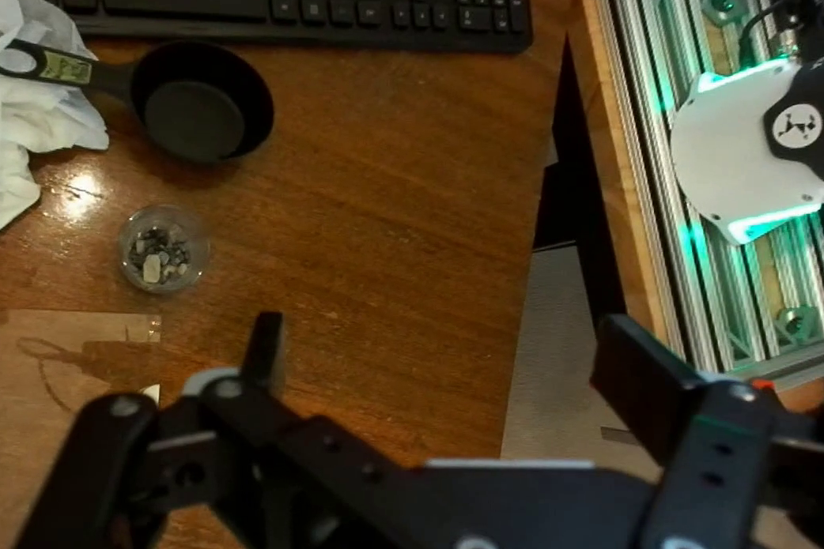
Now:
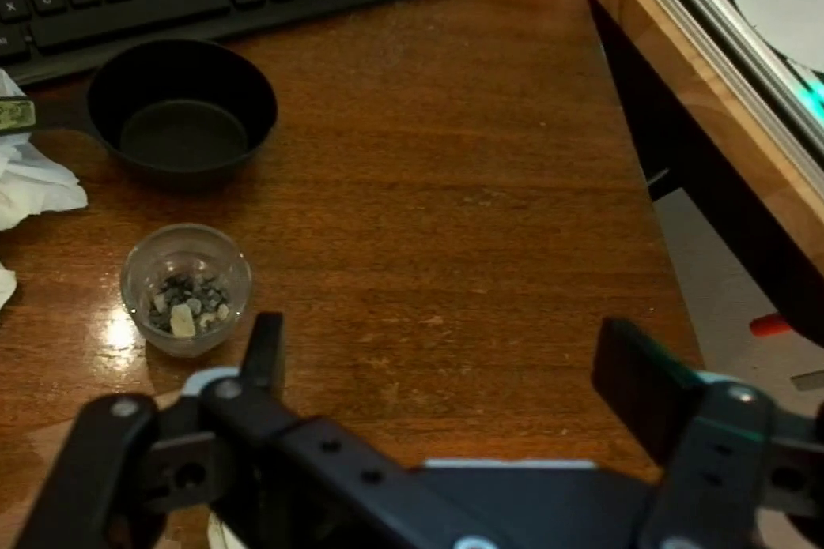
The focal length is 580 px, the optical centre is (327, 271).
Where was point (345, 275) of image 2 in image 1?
[279, 261]
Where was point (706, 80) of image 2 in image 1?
[625, 190]
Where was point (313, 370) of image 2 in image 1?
[233, 323]
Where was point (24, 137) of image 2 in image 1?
[77, 88]
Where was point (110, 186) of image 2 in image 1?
[128, 137]
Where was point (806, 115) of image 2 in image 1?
[678, 248]
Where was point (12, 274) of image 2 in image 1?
[38, 187]
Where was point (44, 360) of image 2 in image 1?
[44, 256]
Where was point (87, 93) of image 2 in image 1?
[133, 70]
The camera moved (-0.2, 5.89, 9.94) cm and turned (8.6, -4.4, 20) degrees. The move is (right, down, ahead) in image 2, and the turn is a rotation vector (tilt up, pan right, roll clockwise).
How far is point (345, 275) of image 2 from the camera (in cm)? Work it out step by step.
In image 1: (279, 261)
Lens distortion: small
Without the rotation = (279, 261) rotated by (-8.6, 4.4, -20) degrees = (337, 356)
Shift in y = 356 - 275 = 81 px
Pixels from centre = 356 - 271 = 85 px
Depth = (focal length × move down - pixels from centre × move ahead) / shift = (580 × 5.89 - 85 × 9.94) / 81 = (3416.2 - 844.9) / 81 = 2571.3 / 81 = 31.7 cm
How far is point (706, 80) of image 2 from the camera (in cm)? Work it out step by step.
In image 1: (625, 190)
Lens distortion: small
Without the rotation = (625, 190) rotated by (-8.6, 4.4, -20) degrees = (643, 168)
Shift in y = 168 - 80 = 88 px
Pixels from centre = 168 - 271 = -103 px
Depth = (focal length × move down - pixels from centre × move ahead) / shift = (580 × 5.89 - (-103) × 9.94) / 88 = (3416.2 - (-1023.82)) / 88 = 4440.02 / 88 = 50.5 cm
